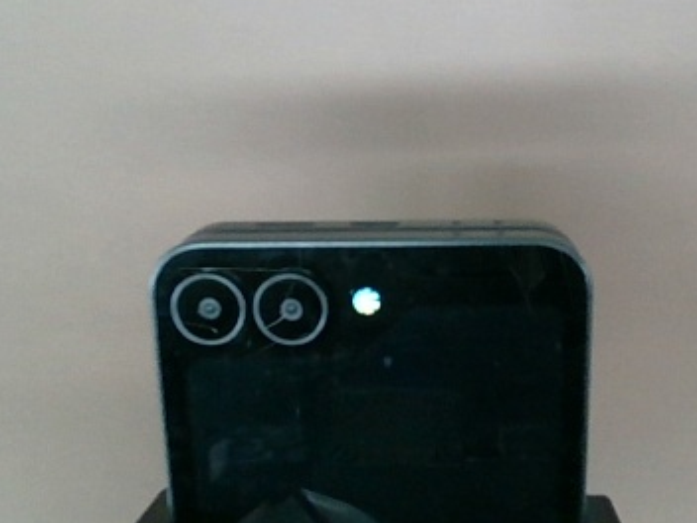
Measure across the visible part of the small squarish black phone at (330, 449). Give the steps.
True span ~ 7.0 cm
Opposite edges: (169, 452), (585, 446)
Span in the image = sqrt((585 - 169)**2 + (452 - 446)**2) = 416 px
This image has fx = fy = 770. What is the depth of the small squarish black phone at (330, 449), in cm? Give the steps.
Distance = focal length * true span / span in the image = 770 * 7.0 / 416 = 13.0 cm
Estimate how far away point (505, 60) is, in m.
0.328
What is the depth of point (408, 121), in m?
0.337
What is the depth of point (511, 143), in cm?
33.9
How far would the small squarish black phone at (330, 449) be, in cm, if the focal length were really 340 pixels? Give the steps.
Distance = focal length * true span / span in the image = 340 * 7.0 / 416 = 5.7 cm
